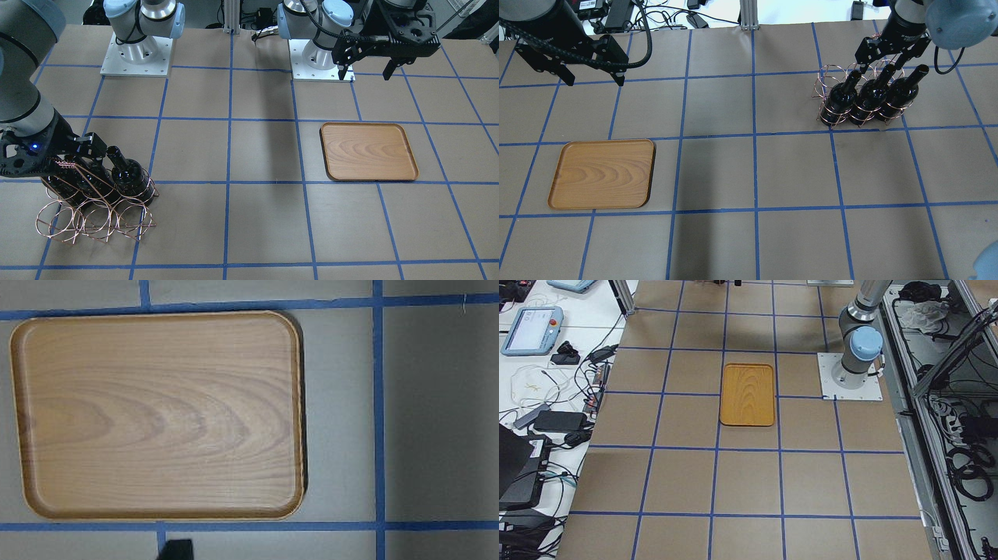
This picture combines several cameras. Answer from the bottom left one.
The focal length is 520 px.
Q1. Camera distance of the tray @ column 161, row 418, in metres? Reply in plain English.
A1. The image puts the tray @ column 161, row 418 at a depth of 0.555 m.

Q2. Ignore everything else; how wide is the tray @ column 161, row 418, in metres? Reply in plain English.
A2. The span of the tray @ column 161, row 418 from edge to edge is 0.223 m.

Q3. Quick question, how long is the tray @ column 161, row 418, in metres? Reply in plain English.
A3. In real life, the tray @ column 161, row 418 is about 0.315 m long.

